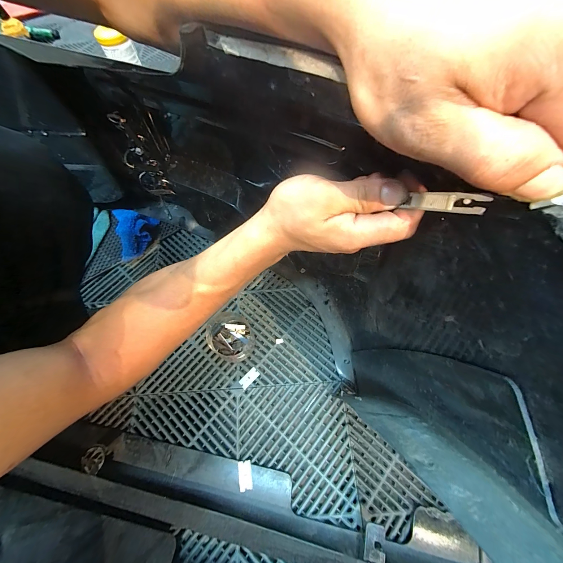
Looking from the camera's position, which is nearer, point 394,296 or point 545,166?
point 545,166

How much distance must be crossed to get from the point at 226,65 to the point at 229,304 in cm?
43.1

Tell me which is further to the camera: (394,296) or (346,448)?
(346,448)

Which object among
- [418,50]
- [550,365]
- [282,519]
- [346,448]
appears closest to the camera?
[418,50]

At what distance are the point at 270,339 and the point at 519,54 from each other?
493mm

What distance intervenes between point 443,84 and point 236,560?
58.3 cm

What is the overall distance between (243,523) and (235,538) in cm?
2.3

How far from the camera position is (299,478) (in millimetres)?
426

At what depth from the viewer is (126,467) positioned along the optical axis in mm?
430

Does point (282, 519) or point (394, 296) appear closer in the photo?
point (394, 296)

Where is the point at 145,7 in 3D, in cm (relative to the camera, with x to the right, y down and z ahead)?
(-9.2, -18.7, 17.2)

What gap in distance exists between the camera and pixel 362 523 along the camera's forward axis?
0.40 m

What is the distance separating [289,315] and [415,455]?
36.3 centimetres

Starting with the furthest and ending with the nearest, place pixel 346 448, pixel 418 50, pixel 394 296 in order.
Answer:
pixel 346 448 > pixel 394 296 > pixel 418 50

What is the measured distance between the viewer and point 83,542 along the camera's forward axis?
36.6 cm

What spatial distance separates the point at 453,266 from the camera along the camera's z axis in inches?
7.65

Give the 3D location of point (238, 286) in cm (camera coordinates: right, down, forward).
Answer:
(-4.2, 0.4, 25.0)

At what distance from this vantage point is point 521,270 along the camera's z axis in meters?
0.13

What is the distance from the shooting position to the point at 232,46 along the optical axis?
169mm

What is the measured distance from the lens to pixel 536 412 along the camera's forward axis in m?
0.14

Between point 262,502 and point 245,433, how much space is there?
10.2cm

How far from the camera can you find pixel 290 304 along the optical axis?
1.814 feet

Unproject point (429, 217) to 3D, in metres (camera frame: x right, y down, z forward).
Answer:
(0.122, -0.053, 0.210)
